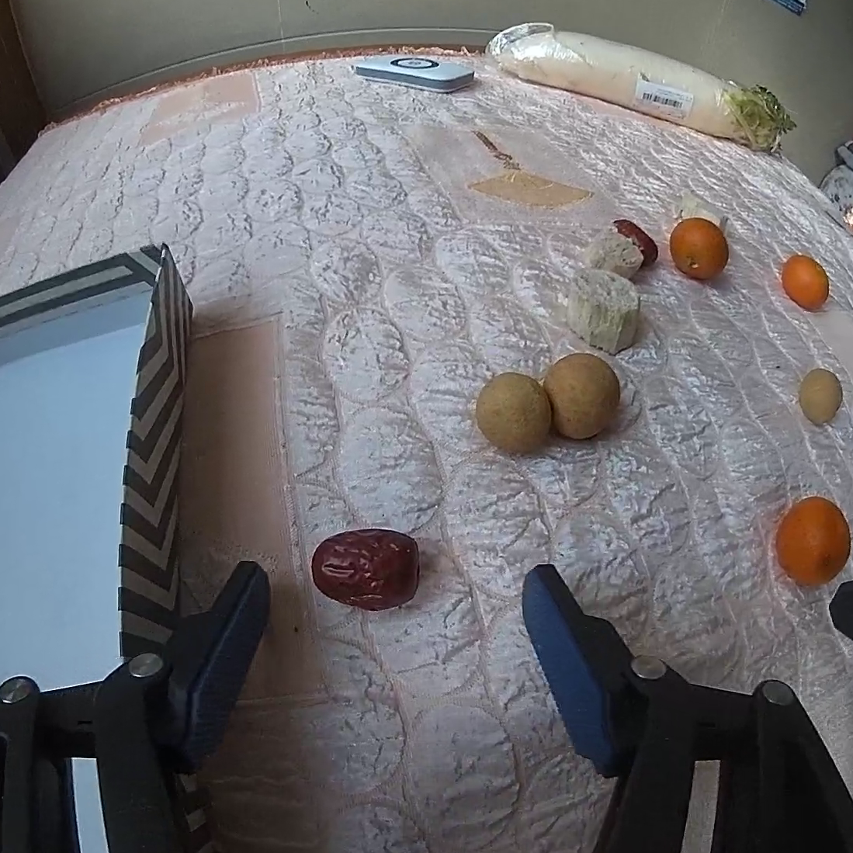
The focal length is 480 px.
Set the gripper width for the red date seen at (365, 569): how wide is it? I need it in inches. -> around 1.1 in
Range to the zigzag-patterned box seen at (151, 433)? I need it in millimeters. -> around 121 mm
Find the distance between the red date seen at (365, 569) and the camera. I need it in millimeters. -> around 115 mm
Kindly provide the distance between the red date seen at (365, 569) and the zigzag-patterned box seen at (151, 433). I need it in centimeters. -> around 7.0 cm
